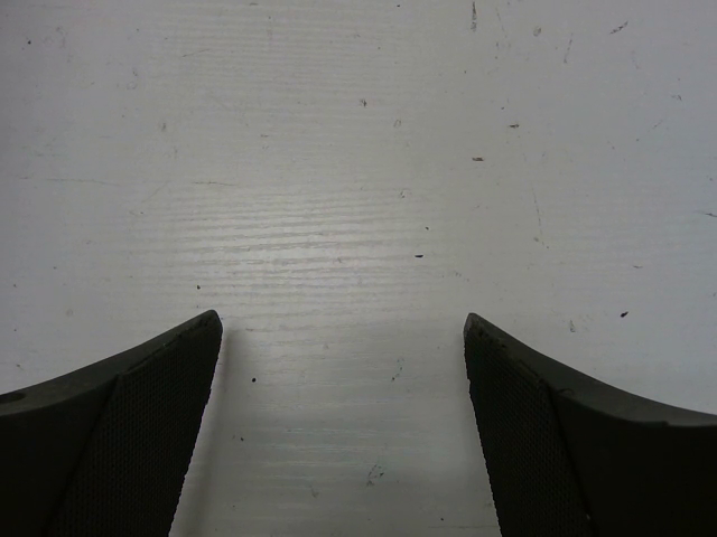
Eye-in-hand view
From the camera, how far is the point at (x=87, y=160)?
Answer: 17.2 centimeters
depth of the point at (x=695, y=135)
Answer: 18.0 centimeters
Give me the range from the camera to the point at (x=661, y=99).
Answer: 18.3 centimeters
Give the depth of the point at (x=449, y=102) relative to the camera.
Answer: 18.1 centimeters
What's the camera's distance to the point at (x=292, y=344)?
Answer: 15.8 centimeters
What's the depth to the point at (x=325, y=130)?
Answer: 17.7 centimeters
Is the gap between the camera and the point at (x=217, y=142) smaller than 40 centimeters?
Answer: yes
